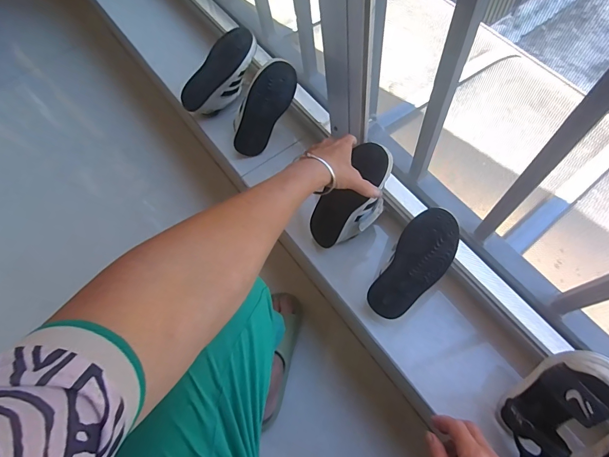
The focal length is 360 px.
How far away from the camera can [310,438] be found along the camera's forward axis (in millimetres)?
699

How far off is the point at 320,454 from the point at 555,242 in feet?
3.075

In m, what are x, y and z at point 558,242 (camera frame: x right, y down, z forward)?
(0.809, 0.044, 1.070)

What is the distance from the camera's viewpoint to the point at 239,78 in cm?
71.8

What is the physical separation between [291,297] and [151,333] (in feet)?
1.743

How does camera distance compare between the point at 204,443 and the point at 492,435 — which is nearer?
the point at 204,443

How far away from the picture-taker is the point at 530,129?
1.271 m

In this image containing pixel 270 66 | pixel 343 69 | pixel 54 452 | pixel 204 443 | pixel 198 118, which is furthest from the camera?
pixel 198 118

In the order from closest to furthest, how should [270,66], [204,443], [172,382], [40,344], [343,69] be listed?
[40,344]
[172,382]
[204,443]
[343,69]
[270,66]

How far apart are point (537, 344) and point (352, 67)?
456 mm

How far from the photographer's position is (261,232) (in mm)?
324

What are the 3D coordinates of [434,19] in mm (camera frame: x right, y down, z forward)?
(622, -993, 1635)

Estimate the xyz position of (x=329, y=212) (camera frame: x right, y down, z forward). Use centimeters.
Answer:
(4.2, -2.6, 57.5)

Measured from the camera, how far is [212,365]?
31.8 cm

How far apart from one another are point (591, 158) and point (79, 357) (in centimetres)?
158.7

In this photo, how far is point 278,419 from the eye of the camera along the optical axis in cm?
70.1

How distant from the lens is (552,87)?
4.700 feet

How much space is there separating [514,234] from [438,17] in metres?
1.209

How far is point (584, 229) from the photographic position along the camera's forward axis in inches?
43.10

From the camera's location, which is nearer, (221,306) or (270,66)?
(221,306)

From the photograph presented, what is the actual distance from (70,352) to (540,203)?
134.6cm

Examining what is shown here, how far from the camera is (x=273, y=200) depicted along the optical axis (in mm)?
343

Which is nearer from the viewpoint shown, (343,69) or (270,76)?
(343,69)
